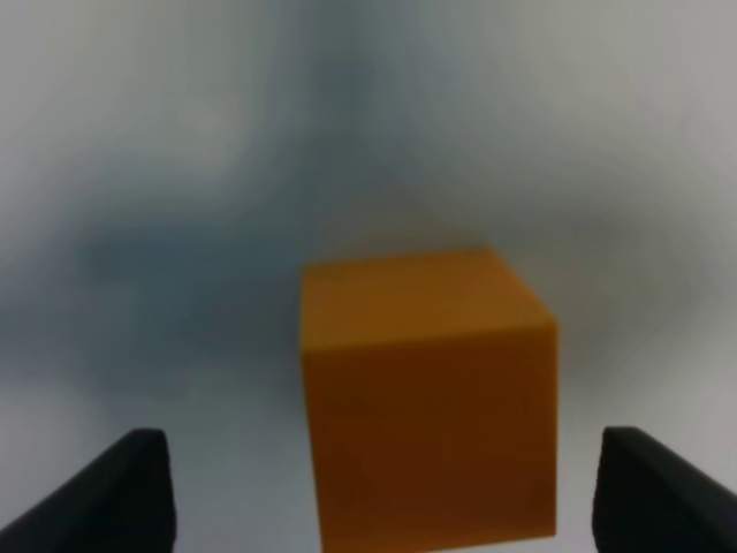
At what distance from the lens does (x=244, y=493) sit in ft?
0.46

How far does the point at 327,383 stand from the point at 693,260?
0.263 ft

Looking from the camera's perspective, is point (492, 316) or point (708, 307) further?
point (708, 307)

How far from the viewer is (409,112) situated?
124mm

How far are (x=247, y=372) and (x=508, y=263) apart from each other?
5.4 centimetres

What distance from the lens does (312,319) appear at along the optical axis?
0.11 metres

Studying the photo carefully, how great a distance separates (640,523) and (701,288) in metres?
0.05

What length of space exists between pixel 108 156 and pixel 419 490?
0.250 feet

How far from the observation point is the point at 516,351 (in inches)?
3.87

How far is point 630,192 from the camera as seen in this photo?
131 mm

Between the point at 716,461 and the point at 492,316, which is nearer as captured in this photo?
the point at 492,316

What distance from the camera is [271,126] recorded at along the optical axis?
123mm

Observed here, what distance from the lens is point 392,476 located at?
101 mm

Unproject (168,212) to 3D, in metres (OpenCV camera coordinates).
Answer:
(-0.035, -0.011, 0.126)

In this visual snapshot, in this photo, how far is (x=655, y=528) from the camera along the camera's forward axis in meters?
0.10

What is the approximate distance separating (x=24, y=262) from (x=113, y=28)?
0.144 ft

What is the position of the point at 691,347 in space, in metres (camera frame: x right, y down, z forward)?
(0.064, 0.015, 0.140)

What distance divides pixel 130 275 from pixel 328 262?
0.04m

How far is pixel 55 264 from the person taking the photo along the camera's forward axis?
126 millimetres

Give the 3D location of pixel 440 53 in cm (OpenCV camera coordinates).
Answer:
(1.3, -3.8, 12.1)
